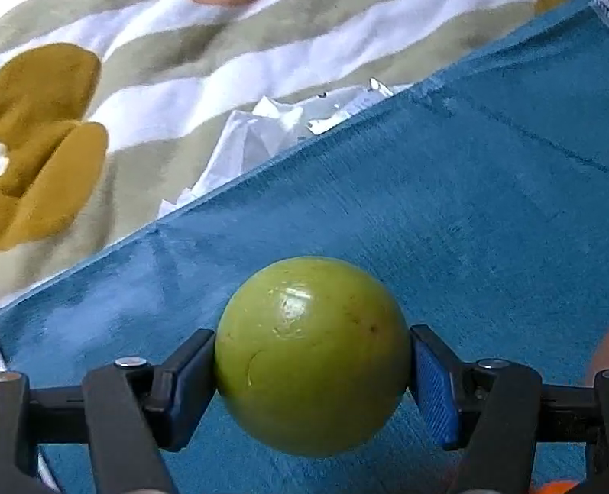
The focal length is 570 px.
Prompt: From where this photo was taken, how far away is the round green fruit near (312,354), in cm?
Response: Approx. 12.7 cm.

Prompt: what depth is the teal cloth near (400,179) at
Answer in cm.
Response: Approx. 25.4 cm.

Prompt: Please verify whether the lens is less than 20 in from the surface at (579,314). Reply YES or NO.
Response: YES.

